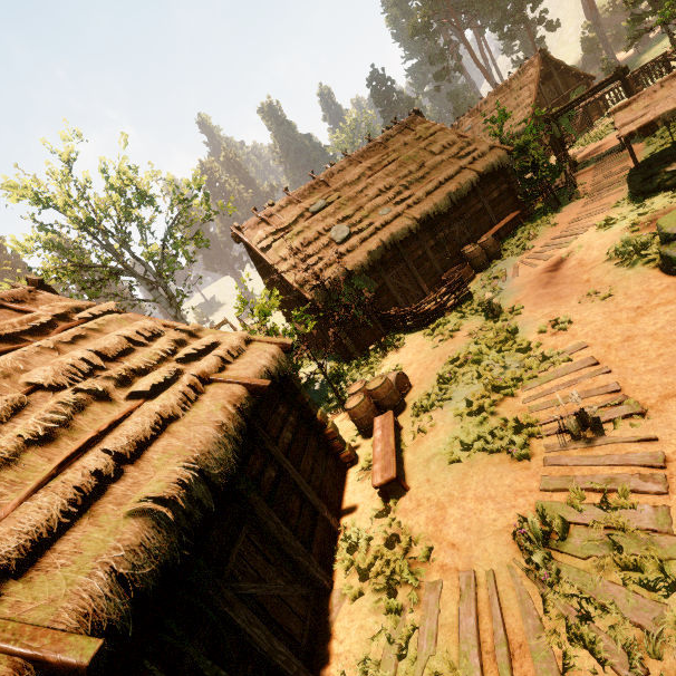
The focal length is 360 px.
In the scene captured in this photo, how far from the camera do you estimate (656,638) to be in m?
3.36

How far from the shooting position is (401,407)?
9.44m

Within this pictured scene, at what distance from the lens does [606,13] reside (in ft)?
204

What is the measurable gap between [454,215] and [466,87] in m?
70.1

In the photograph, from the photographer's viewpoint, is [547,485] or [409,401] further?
[409,401]

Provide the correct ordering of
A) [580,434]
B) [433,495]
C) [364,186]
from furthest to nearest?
[364,186], [433,495], [580,434]

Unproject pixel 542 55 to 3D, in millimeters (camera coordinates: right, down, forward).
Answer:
(17494, -24163, 30627)

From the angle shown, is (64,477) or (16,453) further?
(16,453)

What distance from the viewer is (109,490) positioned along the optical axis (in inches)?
154

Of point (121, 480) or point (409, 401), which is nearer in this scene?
point (121, 480)

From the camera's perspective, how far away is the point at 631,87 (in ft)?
57.3

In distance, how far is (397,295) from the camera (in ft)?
53.1

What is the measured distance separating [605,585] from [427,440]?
390cm

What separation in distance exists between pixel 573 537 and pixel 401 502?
290 cm

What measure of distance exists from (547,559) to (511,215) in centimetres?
1633

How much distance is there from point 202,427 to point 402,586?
374 centimetres

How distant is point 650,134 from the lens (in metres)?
18.0

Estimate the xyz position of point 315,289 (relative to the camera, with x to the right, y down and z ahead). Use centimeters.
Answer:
(-94, -200, 1475)

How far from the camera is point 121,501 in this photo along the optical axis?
149 inches

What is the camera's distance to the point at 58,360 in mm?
5732

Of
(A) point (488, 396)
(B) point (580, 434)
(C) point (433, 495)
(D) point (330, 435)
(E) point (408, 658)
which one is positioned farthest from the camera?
(D) point (330, 435)

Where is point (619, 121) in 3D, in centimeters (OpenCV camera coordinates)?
(878, -676, 1117)

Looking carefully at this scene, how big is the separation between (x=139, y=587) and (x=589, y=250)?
13.0 metres
